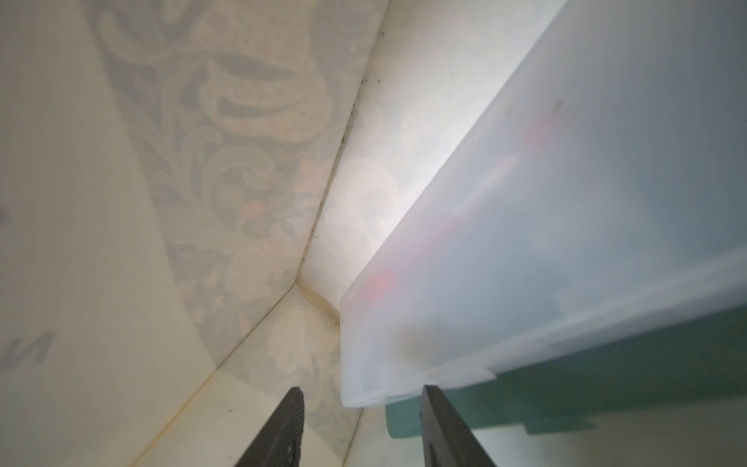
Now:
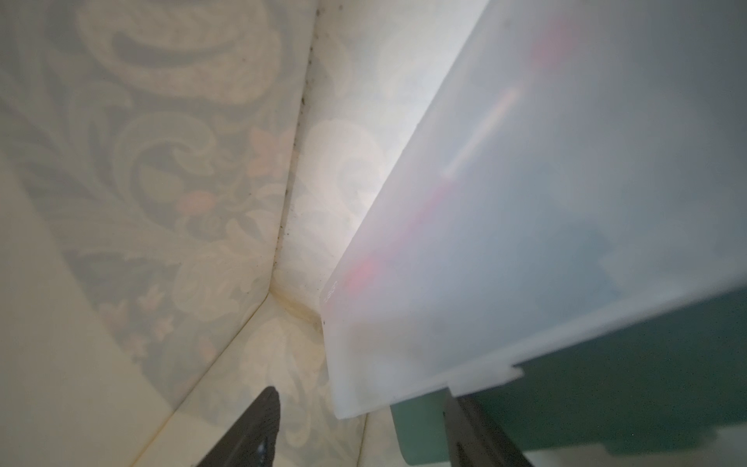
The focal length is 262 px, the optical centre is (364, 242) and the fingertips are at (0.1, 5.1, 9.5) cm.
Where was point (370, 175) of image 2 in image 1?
[386, 205]
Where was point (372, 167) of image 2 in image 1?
[389, 199]
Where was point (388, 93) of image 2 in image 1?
[408, 146]
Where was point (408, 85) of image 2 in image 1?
[423, 143]
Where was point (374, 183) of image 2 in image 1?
[388, 211]
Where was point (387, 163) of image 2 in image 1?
[402, 198]
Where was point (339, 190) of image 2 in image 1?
[361, 211]
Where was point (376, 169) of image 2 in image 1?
[391, 201]
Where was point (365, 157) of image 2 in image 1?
[384, 190]
